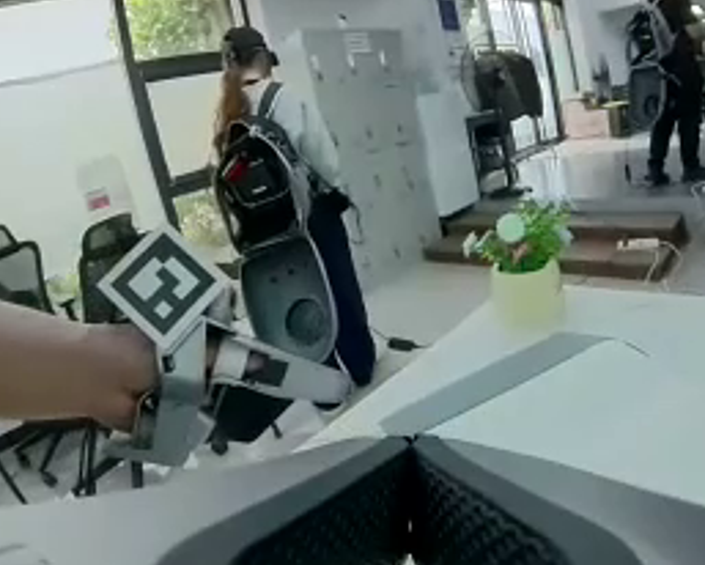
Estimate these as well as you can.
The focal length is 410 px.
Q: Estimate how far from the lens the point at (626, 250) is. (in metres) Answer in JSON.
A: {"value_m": 2.04}
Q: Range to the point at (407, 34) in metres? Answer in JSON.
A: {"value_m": 3.39}
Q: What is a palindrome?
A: A palindrome is a word or phrase that reads the same forwards and backwards, like "level".
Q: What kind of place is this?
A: It looks like a bright indoor room, such as an office or workspace, with lockers, chairs and a white table.
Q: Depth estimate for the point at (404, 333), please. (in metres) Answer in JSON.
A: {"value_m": 2.30}
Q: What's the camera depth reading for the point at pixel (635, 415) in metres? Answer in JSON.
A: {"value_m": 0.24}
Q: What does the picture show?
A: It shows an indoor room with a potted plant on a white table, a hand-held gripper with a square marker, and two people wearing backpacks.
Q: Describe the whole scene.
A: A white table holds a small potted plant, and a hand at the left holds a gripper with a black-and-white square marker. Behind it, a person in a cap and backpack stands facing away near grey lockers. Another person with a backpack, a large fan and low brown steps are farther back.
